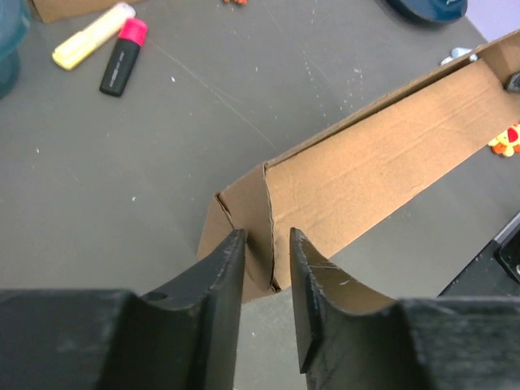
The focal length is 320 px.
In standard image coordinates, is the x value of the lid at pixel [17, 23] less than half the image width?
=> yes
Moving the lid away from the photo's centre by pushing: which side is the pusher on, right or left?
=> right
